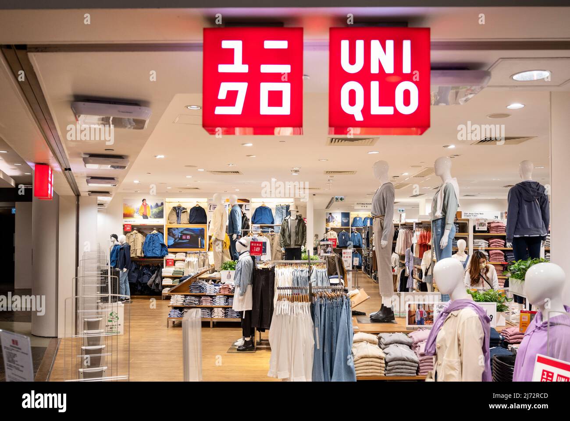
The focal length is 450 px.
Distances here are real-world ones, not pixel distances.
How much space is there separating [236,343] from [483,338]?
193 inches

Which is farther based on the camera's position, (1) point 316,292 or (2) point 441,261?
(1) point 316,292

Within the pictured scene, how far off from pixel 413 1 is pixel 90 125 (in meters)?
2.27

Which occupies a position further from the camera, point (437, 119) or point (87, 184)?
point (87, 184)

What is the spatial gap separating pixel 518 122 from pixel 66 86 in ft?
15.5

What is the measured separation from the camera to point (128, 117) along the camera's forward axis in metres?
2.80

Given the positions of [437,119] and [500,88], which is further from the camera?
[437,119]

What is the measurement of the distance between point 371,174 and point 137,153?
669 cm

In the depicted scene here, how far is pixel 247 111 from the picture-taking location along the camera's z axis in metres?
1.75

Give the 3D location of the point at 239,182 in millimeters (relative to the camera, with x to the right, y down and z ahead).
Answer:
(-1257, -771, 12461)

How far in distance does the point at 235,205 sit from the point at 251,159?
100 inches

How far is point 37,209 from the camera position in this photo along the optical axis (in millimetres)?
8125

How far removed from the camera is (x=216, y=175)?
10.6 meters

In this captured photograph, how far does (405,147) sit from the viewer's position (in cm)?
670

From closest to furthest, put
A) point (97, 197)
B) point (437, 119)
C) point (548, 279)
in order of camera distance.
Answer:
point (548, 279) → point (437, 119) → point (97, 197)

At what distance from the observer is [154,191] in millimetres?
11289

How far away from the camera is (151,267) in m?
13.3

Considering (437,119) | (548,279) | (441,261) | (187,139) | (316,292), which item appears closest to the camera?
(548,279)

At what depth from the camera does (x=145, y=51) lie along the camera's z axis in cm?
203

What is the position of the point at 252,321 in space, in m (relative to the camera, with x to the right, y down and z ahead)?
(-0.46, 1.57, 6.37)

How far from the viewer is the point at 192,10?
1694mm

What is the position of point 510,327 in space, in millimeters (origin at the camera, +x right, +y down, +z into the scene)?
(2346, 1218, 4688)

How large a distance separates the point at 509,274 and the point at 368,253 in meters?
12.7
